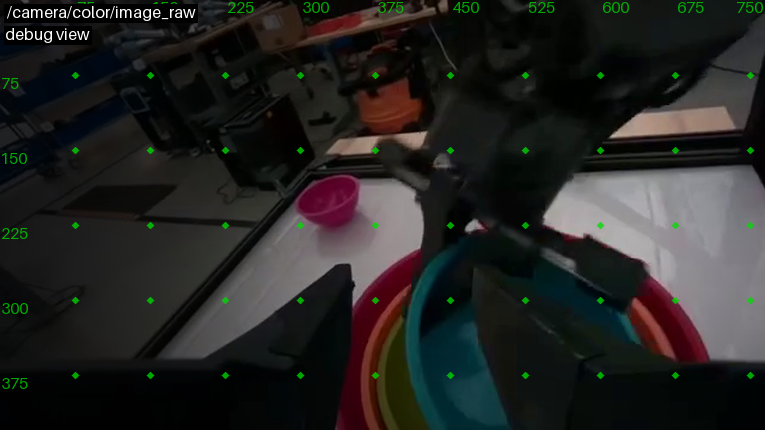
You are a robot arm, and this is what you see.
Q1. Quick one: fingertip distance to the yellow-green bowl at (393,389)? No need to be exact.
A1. The yellow-green bowl at (393,389) is 0.23 m away.

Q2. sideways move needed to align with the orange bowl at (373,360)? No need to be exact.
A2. Close to 0.02 m to the left.

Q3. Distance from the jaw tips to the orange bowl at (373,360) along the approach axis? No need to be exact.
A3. 0.17 m more.

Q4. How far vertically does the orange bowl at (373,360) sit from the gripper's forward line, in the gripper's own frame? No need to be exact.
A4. I'd say 0.17 m down.

